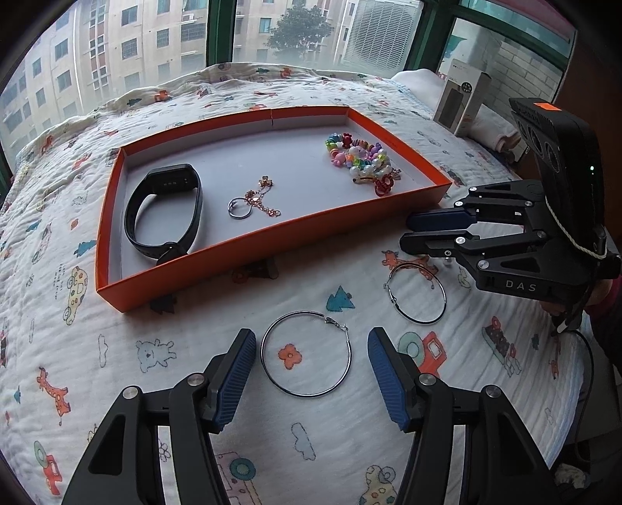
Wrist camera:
What's the z-distance of the spot at pixel x=137, y=341 from the camera?
a) 0.109m
b) 0.227m
c) 0.472m
a

The spot at pixel x=310, y=460 and the spot at pixel x=201, y=86: which one is nearer to the camera?
a) the spot at pixel x=201, y=86
b) the spot at pixel x=310, y=460
b

Checking: how far is the spot at pixel x=198, y=227 from my camera right now?
a) 0.293m
b) 0.081m
c) 0.154m
c

I'm checking: the spot at pixel x=301, y=84 further than 0.2m from the camera?
a) No
b) Yes
b

Tell which is farther away: the spot at pixel x=382, y=408 or the spot at pixel x=280, y=74.
a) the spot at pixel x=382, y=408
b) the spot at pixel x=280, y=74
b

Estimate the real-world distance between the spot at pixel x=382, y=408 and the spot at pixel x=201, y=86.
a) 0.531m
b) 0.369m
c) 0.257m
a

How far are the spot at pixel x=310, y=460 and the spot at pixel x=137, y=341 from each other?
a) 0.117m
b) 0.073m
a

